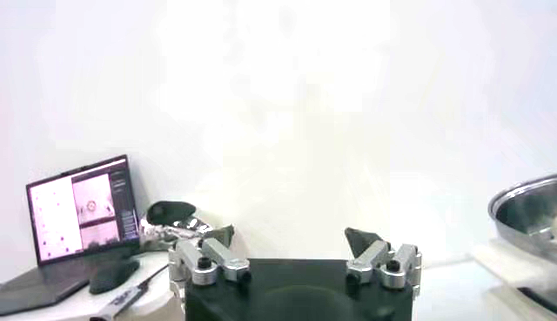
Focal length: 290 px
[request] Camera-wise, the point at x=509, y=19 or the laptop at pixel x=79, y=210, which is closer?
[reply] The point at x=509, y=19.
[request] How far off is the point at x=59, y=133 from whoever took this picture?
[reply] 81.6 cm.
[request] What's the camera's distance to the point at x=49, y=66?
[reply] 80.8 cm.
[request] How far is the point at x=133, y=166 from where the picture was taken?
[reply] 77.8 cm.
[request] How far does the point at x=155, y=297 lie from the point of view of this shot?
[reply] 42.7 cm.
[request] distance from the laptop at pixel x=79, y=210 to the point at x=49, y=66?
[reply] 41.6 cm.
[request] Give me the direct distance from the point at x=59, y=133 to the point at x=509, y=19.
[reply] 114.7 cm.
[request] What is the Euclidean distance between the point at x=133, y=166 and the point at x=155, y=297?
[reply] 45.3 cm.
